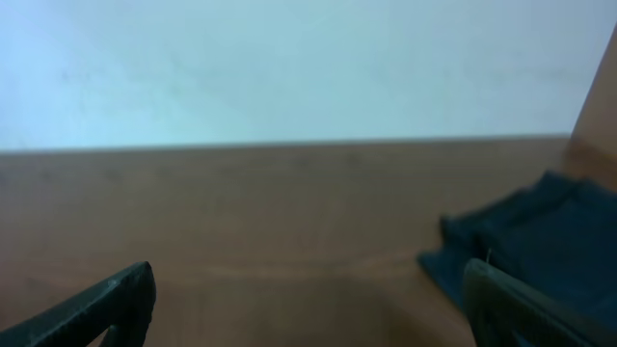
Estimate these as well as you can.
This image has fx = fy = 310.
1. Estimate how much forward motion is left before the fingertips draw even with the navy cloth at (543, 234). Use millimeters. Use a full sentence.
The remaining forward travel before the fingers are even with the navy cloth at (543, 234) is 218 mm.
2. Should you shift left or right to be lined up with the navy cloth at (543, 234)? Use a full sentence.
For alignment with the navy cloth at (543, 234), the direction of travel is right.
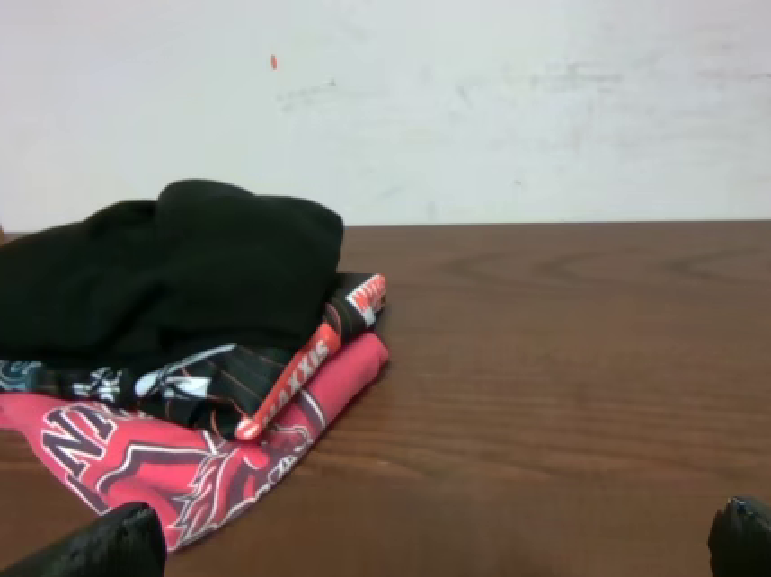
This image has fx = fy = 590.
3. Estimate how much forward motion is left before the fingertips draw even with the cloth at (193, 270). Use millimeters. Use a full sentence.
The remaining forward travel before the fingers are even with the cloth at (193, 270) is 231 mm.
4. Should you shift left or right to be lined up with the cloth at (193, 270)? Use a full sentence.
For alignment with the cloth at (193, 270), the direction of travel is left.
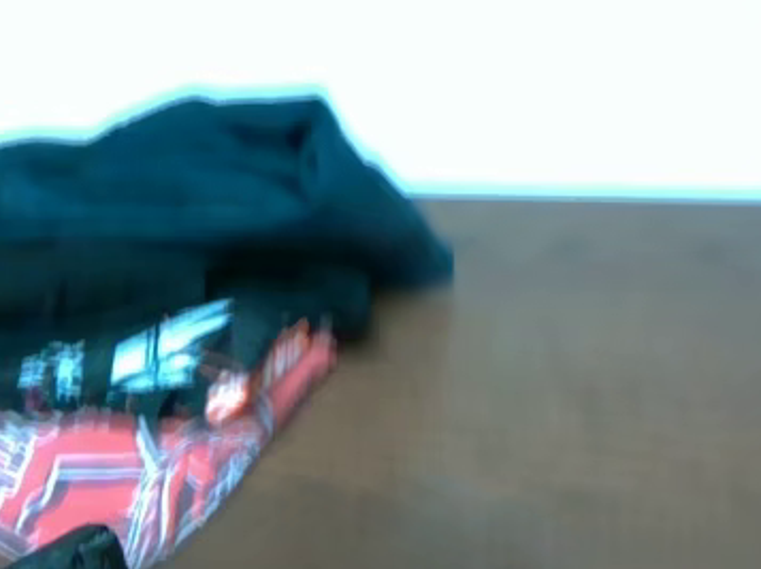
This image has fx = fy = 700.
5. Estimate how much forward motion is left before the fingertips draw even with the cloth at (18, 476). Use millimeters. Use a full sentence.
The remaining forward travel before the fingers are even with the cloth at (18, 476) is 179 mm.
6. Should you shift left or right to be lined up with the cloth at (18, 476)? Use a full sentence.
For alignment with the cloth at (18, 476), the direction of travel is left.
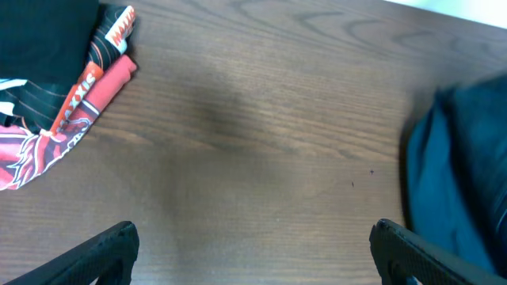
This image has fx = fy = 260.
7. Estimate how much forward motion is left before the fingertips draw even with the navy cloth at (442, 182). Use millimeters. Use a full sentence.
The remaining forward travel before the fingers are even with the navy cloth at (442, 182) is 227 mm.
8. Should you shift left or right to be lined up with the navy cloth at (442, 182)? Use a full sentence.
For alignment with the navy cloth at (442, 182), the direction of travel is right.
